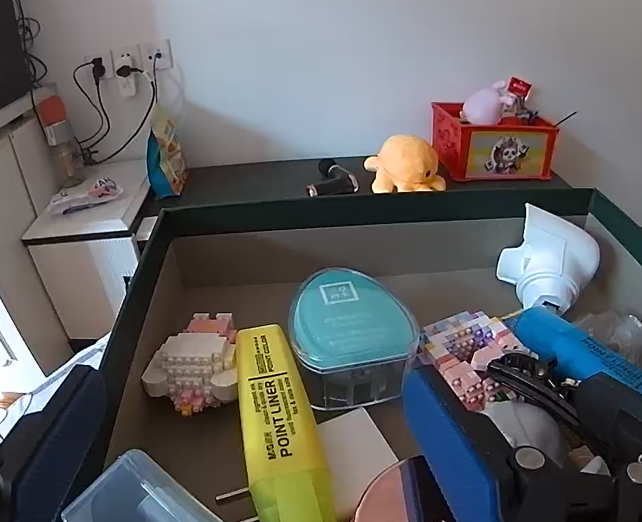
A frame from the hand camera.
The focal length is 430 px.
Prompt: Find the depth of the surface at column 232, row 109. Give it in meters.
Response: The surface at column 232, row 109 sits about 1.12 m away.

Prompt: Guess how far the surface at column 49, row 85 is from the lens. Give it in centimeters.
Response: Estimated at 95 cm.

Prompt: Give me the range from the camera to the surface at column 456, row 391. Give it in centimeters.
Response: Approximately 16 cm.

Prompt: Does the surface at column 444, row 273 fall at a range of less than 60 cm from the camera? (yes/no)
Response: yes

